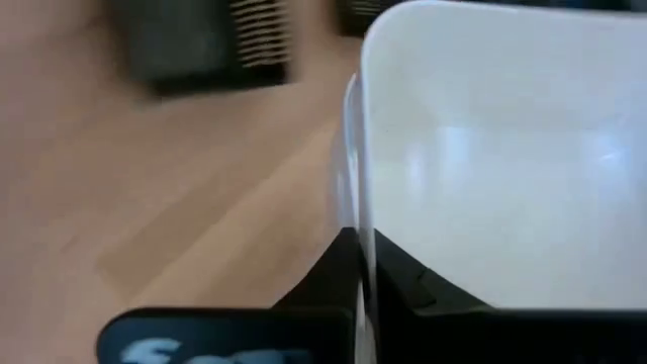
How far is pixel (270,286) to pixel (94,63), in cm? 30 centimeters.
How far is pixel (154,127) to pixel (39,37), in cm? 9 centimeters.
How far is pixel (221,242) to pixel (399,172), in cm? 23 centimeters.
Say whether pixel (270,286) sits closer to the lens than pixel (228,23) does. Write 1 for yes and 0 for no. 0
